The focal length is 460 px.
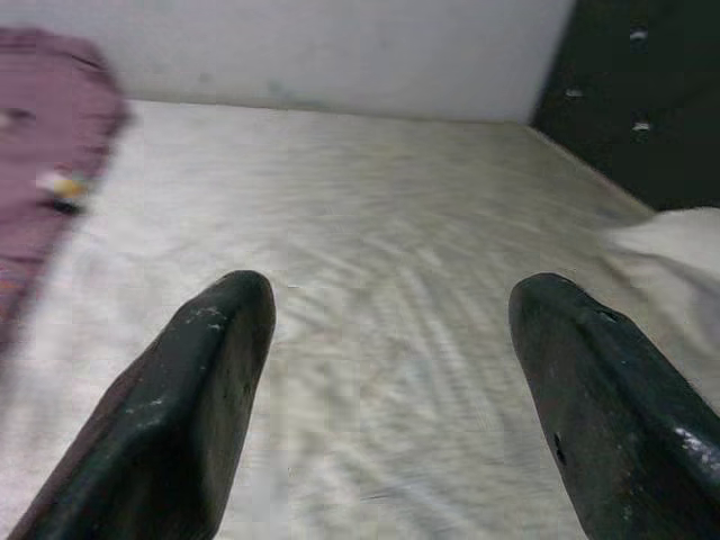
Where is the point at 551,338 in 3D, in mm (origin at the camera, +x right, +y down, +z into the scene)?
(35, 13, 85)

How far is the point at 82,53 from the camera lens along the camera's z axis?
1036mm

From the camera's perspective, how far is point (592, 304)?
82mm

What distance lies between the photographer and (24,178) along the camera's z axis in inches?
28.86

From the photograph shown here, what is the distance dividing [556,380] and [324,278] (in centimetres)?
62.9

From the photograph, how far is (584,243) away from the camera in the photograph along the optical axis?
36.56 inches

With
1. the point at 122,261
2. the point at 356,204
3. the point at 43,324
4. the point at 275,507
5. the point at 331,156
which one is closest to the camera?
the point at 275,507

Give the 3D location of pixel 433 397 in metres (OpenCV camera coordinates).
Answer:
(0.085, 0.153, 0.554)

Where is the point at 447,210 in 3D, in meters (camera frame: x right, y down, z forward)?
(0.172, -0.123, 0.941)

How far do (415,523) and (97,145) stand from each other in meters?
0.87

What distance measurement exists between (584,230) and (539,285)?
3.222 ft

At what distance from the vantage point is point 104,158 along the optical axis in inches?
34.69

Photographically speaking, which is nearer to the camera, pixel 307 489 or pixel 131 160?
pixel 307 489

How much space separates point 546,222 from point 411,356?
0.54 metres

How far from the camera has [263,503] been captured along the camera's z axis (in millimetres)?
427

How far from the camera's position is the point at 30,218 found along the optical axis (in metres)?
0.68

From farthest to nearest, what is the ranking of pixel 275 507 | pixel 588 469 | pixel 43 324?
pixel 43 324 → pixel 275 507 → pixel 588 469

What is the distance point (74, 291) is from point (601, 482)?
0.68 m

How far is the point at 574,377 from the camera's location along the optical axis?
7.5 centimetres

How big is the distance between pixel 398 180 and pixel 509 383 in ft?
1.83

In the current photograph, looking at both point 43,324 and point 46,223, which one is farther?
point 46,223

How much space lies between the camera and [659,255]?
2.490 feet

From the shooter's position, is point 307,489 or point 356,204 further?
point 356,204
